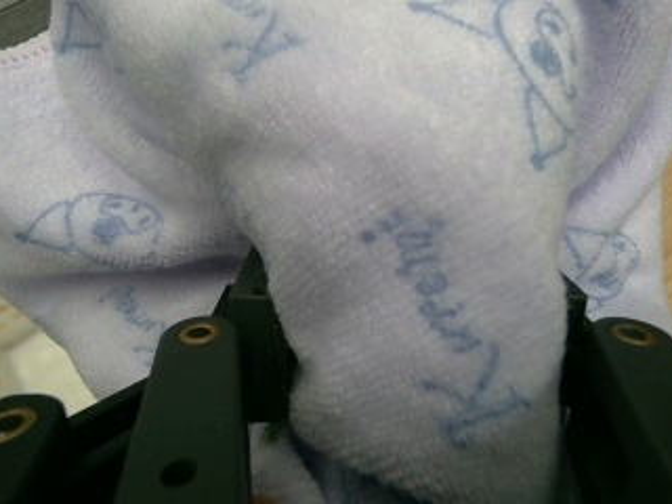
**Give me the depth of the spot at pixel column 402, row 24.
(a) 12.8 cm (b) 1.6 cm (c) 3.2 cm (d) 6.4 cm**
d

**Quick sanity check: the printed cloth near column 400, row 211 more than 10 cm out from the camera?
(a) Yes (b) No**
b

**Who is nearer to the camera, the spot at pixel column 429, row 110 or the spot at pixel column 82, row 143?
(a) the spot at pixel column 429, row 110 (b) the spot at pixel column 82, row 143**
a

